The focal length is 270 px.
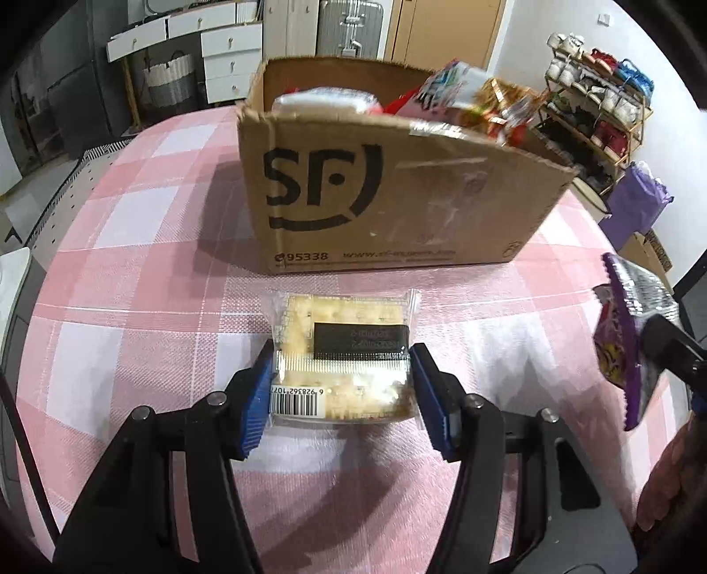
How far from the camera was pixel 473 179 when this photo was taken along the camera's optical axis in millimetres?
158

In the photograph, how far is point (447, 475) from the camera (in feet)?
0.464

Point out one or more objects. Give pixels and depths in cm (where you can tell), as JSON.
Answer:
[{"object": "shoe rack", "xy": [592, 119]}, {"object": "open SF cardboard box", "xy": [389, 194], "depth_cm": 16.1}, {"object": "pink checked tablecloth", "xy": [133, 274], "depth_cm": 20.4}]

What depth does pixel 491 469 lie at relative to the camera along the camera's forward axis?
4.6 cm

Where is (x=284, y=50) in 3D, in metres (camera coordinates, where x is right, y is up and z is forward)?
(-0.439, 1.613, 1.387)

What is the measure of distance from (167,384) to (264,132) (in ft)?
0.590

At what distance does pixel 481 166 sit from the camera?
0.486 feet

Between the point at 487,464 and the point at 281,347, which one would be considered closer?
the point at 487,464

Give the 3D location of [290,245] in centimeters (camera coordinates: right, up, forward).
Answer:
(-3.9, 2.2, 18.8)

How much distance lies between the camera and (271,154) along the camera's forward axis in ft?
0.420

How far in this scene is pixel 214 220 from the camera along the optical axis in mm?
252

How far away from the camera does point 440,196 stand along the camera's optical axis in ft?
0.548

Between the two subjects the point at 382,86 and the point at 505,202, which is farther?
the point at 382,86

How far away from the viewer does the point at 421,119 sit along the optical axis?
0.194 meters

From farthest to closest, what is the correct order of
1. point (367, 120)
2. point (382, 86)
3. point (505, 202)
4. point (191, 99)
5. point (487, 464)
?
point (191, 99), point (382, 86), point (505, 202), point (367, 120), point (487, 464)

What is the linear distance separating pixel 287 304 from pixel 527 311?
234 mm

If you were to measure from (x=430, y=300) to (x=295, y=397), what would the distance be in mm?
154

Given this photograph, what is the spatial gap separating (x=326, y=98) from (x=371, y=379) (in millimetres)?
171
